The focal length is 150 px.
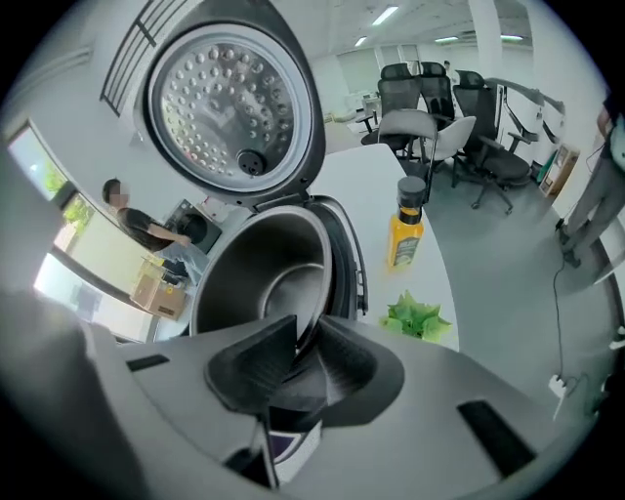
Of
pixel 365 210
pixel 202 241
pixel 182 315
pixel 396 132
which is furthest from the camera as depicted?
pixel 202 241

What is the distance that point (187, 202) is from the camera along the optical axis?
1856 mm

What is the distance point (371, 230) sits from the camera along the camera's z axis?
382 mm

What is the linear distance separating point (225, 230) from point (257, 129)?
274.4 centimetres

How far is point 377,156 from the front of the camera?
565 millimetres

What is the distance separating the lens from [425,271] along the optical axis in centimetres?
26.9

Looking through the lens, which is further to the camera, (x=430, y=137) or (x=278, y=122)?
(x=430, y=137)

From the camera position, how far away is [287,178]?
207mm

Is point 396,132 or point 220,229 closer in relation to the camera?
point 396,132

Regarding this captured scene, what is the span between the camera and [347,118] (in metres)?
4.392

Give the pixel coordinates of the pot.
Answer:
[264, 273]

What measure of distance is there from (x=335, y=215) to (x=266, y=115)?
15.6cm

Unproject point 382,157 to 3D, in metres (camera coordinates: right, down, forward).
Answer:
(0.309, -0.382, 0.548)

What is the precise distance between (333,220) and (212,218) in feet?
10.120

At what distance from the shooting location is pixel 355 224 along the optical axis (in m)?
0.416

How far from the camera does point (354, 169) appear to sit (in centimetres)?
57.3

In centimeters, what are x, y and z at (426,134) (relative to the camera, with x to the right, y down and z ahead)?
(79.3, -76.8, 71.2)

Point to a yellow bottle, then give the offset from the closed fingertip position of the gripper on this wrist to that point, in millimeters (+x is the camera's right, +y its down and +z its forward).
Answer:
(406, 225), offset (145, -83, 84)

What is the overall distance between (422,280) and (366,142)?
5.265ft
